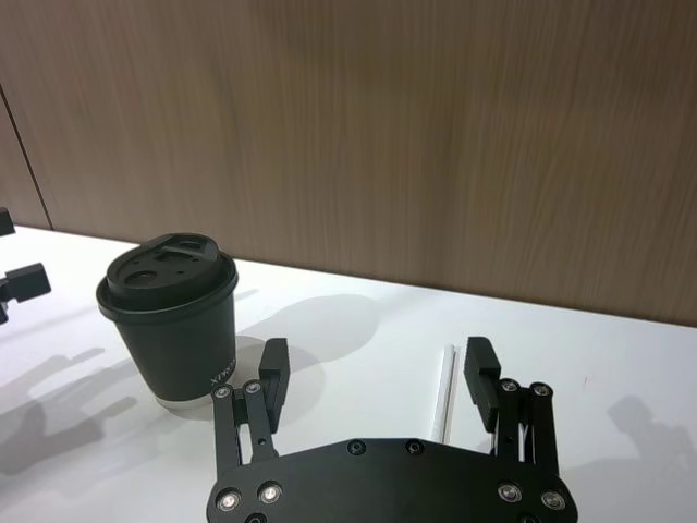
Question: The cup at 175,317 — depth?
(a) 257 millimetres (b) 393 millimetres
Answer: (a) 257 millimetres

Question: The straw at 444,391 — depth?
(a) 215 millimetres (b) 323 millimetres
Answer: (b) 323 millimetres

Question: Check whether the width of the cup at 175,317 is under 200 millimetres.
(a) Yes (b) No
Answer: (a) Yes

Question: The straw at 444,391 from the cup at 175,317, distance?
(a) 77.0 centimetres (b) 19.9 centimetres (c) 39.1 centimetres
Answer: (b) 19.9 centimetres

